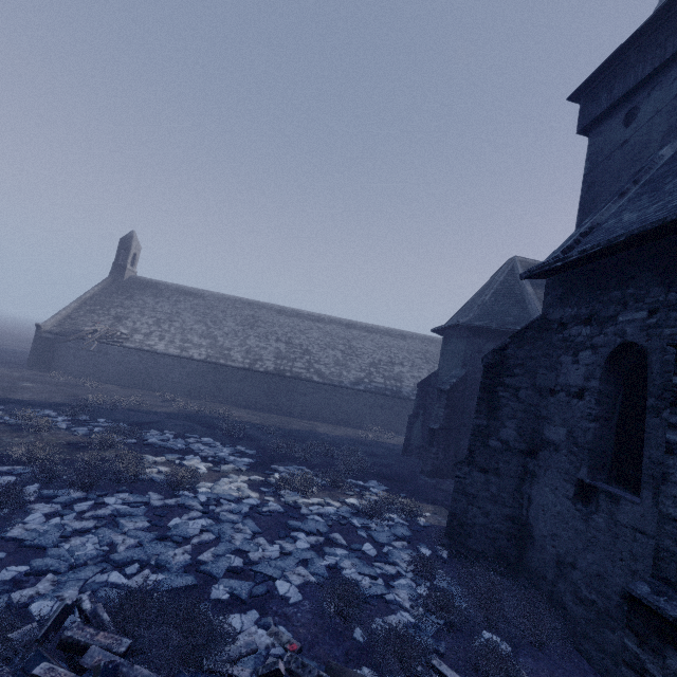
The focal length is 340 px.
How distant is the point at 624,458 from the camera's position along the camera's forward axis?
602 cm

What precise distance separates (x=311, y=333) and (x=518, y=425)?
23744mm

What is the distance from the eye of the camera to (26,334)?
197 ft

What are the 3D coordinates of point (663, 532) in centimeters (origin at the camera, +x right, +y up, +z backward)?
(366, -218, -381)

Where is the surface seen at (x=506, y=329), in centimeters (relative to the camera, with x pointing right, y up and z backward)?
(739, 40, -1493)

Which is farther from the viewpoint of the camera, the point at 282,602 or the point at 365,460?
the point at 365,460

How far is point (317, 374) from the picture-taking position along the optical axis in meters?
26.5

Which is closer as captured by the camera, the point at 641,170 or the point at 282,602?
the point at 282,602

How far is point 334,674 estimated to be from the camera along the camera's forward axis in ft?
14.1

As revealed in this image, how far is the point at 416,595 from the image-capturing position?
6109 millimetres

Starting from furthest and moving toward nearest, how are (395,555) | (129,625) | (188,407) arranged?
(188,407) → (395,555) → (129,625)

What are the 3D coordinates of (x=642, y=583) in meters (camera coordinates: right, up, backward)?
(3.39, -2.73, -3.77)

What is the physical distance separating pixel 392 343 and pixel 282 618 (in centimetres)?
2773

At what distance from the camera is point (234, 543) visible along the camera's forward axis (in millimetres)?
7000

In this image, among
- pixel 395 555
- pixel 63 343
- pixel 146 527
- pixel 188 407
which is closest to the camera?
pixel 146 527

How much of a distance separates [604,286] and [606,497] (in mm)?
3976

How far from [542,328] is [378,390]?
19039 millimetres

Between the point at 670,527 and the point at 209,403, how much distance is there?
24.1m

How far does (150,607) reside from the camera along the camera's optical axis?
4625 millimetres

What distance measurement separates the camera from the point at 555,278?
8.23 metres

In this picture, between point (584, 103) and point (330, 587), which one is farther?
point (584, 103)

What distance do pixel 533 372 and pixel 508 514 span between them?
334 centimetres

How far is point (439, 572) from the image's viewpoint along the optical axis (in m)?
7.02
